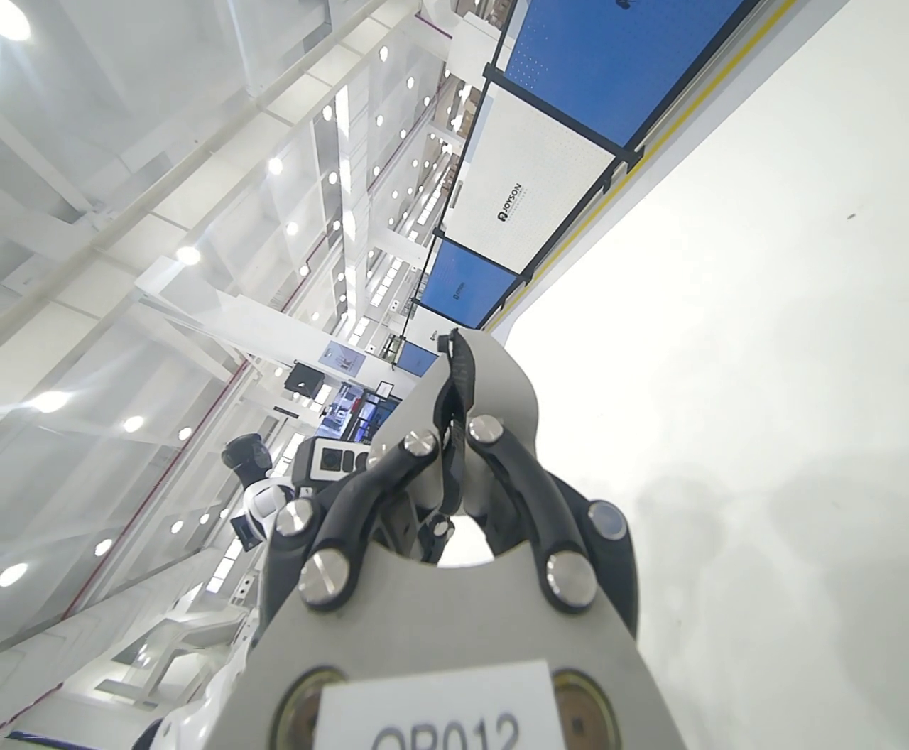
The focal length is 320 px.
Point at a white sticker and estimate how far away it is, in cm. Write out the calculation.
Location: (503, 707)
Endpoints: (319, 705), (555, 705)
Size in pixels = 555 - 319 = 236 px
Physical size ≈ 3.5 cm
Distance from the camera = focal length * physical size / size in pixels = 320 * 3.5 / 236 = 4.7 cm
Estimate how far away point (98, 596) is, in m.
4.078
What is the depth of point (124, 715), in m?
3.659
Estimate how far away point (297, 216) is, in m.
5.243
